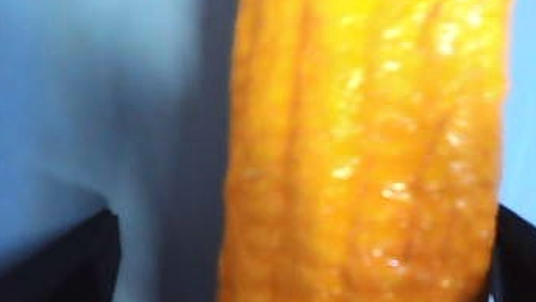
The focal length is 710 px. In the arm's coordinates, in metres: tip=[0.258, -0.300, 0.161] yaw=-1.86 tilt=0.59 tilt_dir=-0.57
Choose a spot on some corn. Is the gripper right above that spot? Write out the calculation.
Corn: pixel (363, 151)
Where the gripper would land: (309, 226)
Offset right in the image ≈ 0.004 m
Offset up in the image ≈ 0.012 m
Image right, in the arm's axes = (cos(yaw), sin(yaw)) = (cos(-1.86), sin(-1.86)) = (-0.285, -0.958)
Image up, in the arm's axes = (-sin(yaw), cos(yaw)) = (0.958, -0.285)
Move = offset right * image right + offset up * image up = 0.004 * (-0.285, -0.958) + 0.012 * (0.958, -0.285) = (0.010, -0.007) m
Target = tip + move = (0.258, -0.300) + (0.010, -0.007) = (0.268, -0.307) m
Length of the move = sqrt(0.010^2 + (-0.007)^2) = 0.012 m
Lined up (within 0.02 m)? 0.012 < 0.02, so yes
